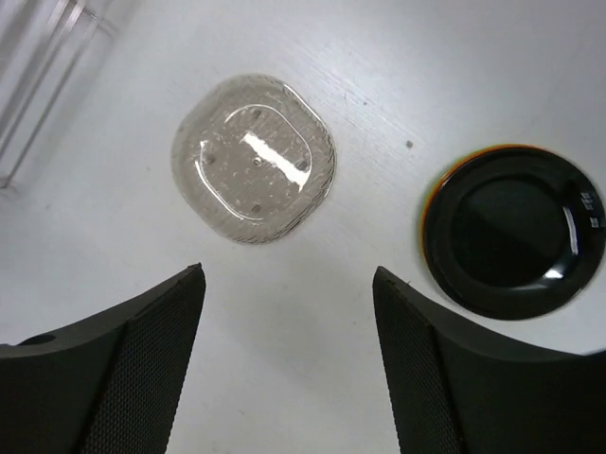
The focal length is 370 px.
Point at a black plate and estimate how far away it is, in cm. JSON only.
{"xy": [514, 238], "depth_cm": 32.6}
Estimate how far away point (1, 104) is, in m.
0.380
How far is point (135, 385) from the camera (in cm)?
8.9
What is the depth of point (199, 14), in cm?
34.7
